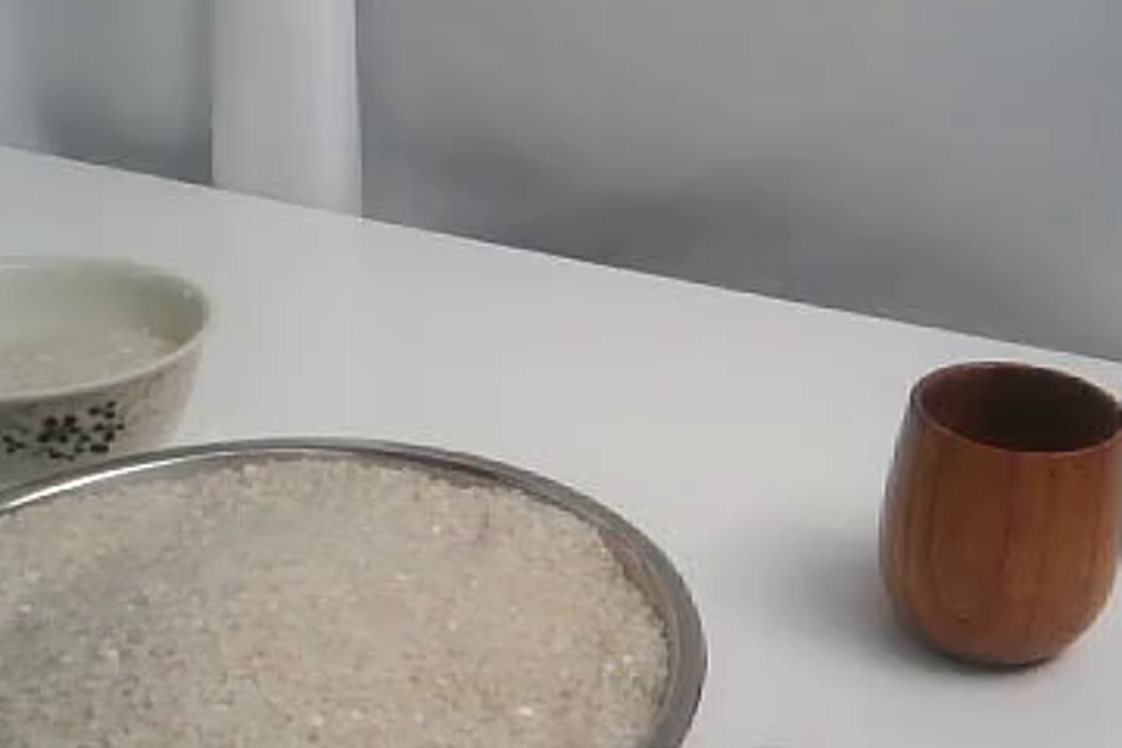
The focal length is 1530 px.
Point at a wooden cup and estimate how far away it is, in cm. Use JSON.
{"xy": [1002, 512], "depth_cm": 43.6}
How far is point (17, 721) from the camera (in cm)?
37.7
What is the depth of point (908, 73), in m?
0.730
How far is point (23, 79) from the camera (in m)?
0.881
